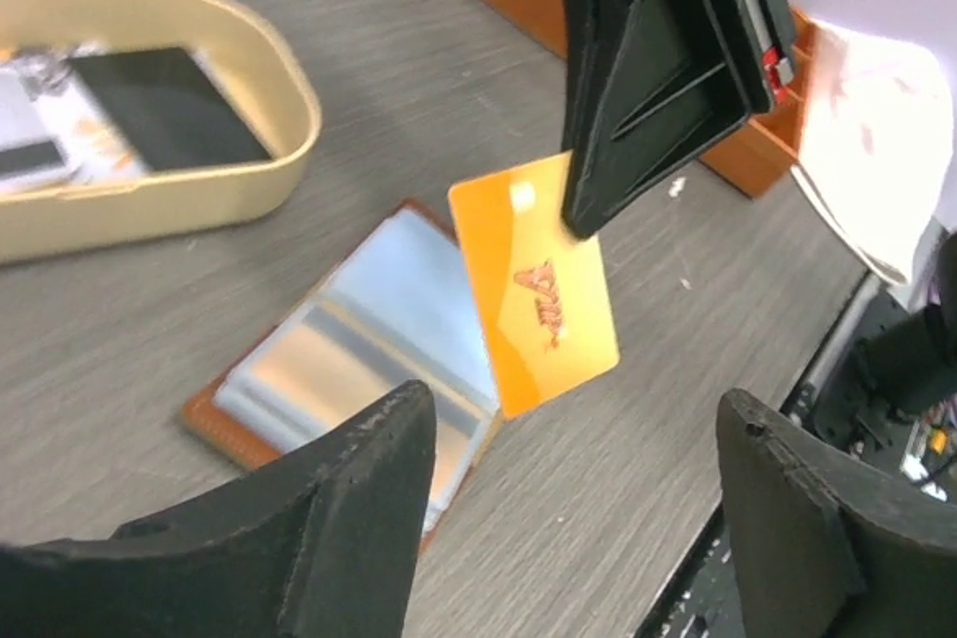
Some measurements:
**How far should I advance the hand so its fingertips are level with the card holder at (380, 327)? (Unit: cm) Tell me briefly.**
Roughly 11.0 cm.

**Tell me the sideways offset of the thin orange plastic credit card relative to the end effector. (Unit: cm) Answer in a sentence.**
That's 1.5 cm left.

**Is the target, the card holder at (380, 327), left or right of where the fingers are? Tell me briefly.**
Left, judging by the image.

